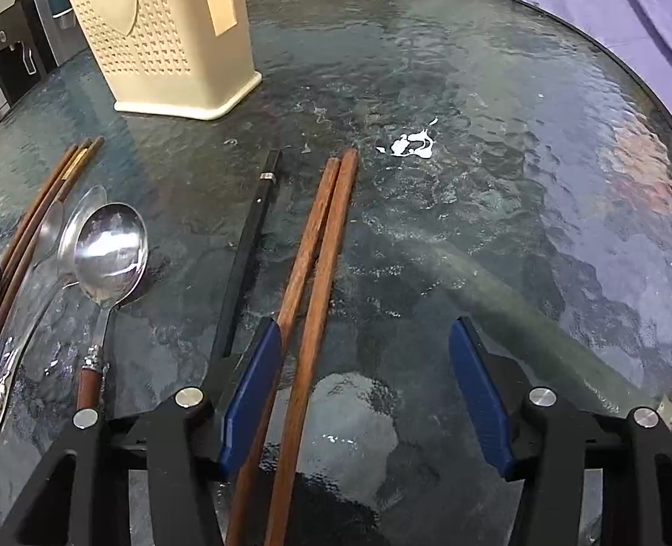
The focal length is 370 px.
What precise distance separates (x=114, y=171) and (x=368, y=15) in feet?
0.975

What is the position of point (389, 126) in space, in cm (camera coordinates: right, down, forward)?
(3.1, -8.6, 20.8)

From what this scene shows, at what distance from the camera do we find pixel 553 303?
0.137 m

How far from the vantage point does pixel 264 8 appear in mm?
374

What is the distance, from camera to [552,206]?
0.539ft

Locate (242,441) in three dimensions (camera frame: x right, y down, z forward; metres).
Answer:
(-0.020, 0.037, 0.074)

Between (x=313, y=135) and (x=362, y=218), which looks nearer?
(x=362, y=218)

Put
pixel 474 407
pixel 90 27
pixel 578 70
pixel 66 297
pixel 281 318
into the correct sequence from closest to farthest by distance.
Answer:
pixel 474 407
pixel 281 318
pixel 66 297
pixel 90 27
pixel 578 70

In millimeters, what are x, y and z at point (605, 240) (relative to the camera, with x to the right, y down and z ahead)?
(132, -12, 149)

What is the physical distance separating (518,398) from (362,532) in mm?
72

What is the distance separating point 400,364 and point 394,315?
20 mm

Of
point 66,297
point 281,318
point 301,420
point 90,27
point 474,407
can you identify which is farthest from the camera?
point 90,27

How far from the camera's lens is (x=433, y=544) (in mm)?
96

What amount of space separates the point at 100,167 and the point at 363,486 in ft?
0.831

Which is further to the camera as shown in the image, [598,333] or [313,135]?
[313,135]

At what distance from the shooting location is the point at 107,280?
151 millimetres

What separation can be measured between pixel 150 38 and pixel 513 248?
0.821 feet

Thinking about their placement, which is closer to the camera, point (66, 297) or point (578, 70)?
point (66, 297)

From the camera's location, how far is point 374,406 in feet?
0.411

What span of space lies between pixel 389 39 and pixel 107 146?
25.6cm

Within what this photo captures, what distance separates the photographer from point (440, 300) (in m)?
0.145

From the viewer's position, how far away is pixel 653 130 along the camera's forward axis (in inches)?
7.61

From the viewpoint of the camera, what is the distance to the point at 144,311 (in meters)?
0.155
